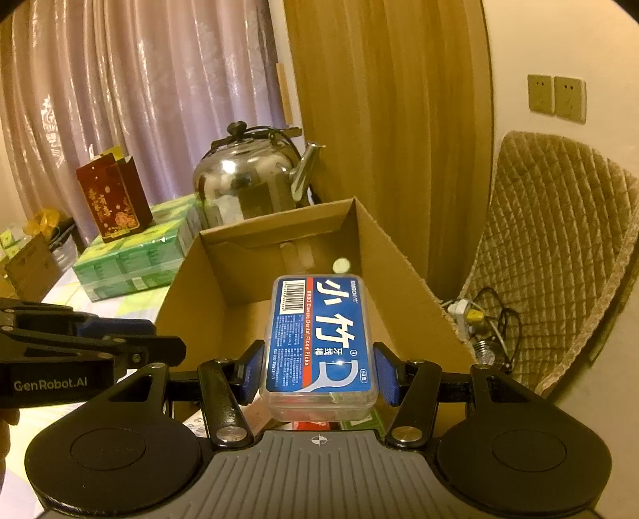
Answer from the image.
Q1. Can you tell how far the cardboard box seen at <399, 256> is from the camera?
A1. That's 249 millimetres.

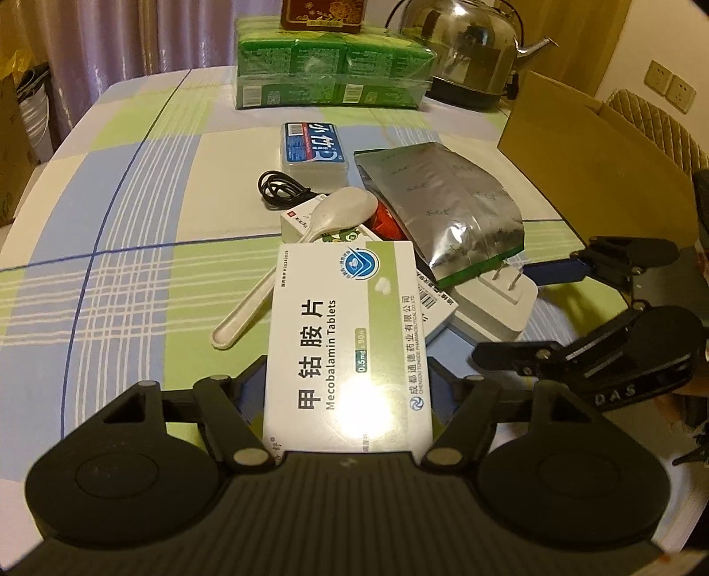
Q2. Can you tell how far the point at <105, 281> is from the camera?
A2. That's 190 millimetres.

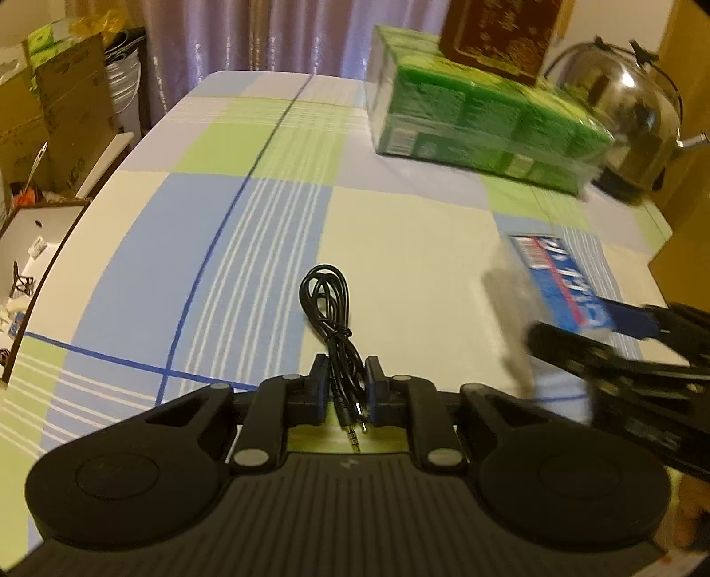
Q3. Can you tell how far the point at <105, 273> is from the camera?
A3. That's 186 millimetres.

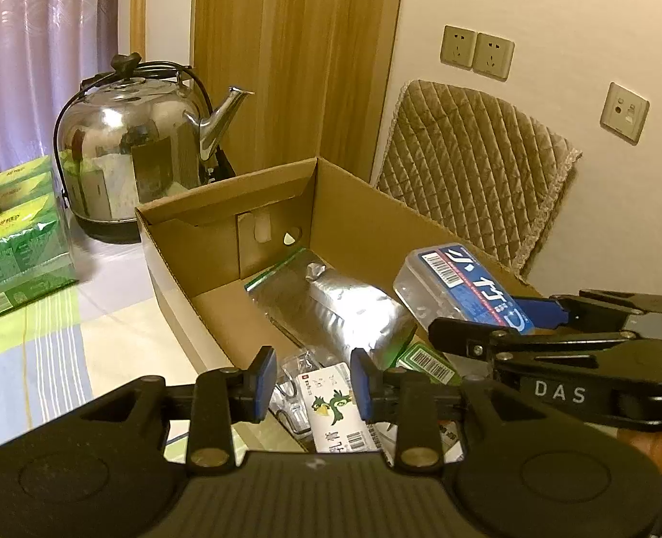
Q4. Can you tell how far the floss pick box seen at <459, 286> is from the camera?
A4. That's 198 millimetres.

